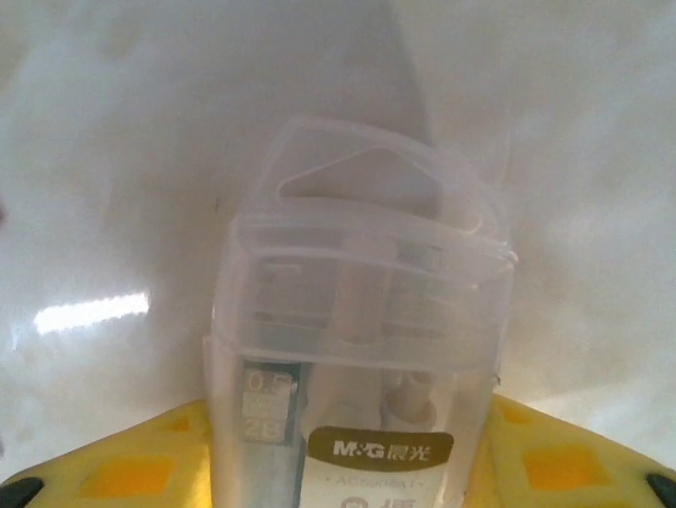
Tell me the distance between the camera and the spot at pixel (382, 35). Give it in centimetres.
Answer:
~6.3 cm
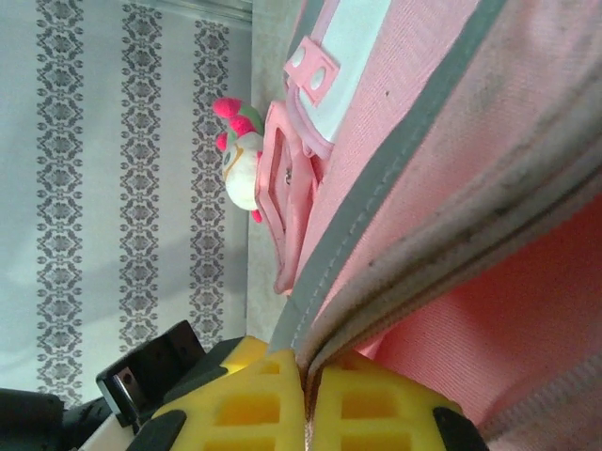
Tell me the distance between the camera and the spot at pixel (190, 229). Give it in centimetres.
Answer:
~76.4 cm
